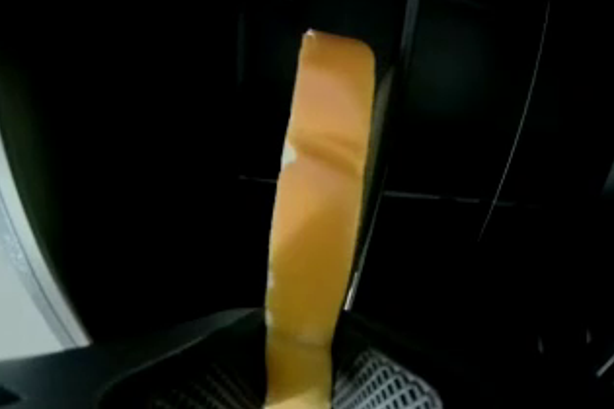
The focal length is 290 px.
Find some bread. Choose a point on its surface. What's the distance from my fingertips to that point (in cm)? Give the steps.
Where the fingertips would meet: at (287, 308), depth: about 10.7 cm
Bread: at (312, 226), depth: about 8.4 cm
Forward = object depth - fingertip depth = 8.4 - 10.7 = -2.3 cm
Right of the fingertips: about 0.9 cm
Down from the fingertips: about -3.7 cm
Straight-line distance = sqrt(forward^2 + right^2 + down^2) = sqrt((-2.3)^2 + 0.9^2 + (-3.7)^2) = 4.4 cm
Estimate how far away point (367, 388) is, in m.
0.07
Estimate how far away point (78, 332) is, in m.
0.13
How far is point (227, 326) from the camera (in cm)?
7.5
